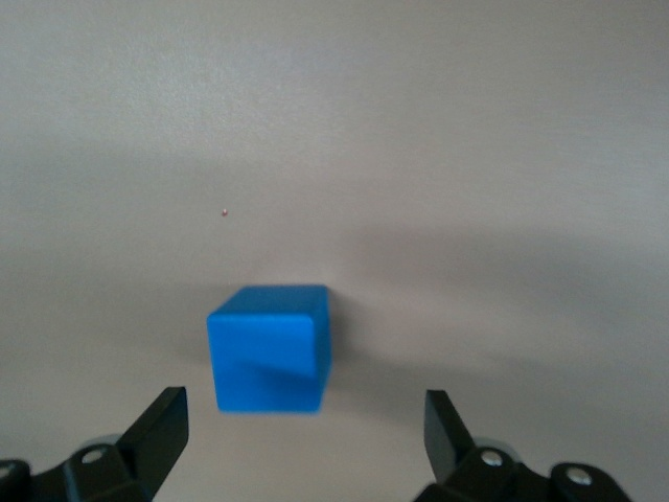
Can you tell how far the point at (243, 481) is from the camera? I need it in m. around 0.256 m
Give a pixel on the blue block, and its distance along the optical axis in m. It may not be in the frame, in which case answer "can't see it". (270, 350), 0.183 m
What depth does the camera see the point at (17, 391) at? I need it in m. around 0.259 m
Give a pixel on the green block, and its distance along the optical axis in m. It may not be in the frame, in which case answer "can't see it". can't see it
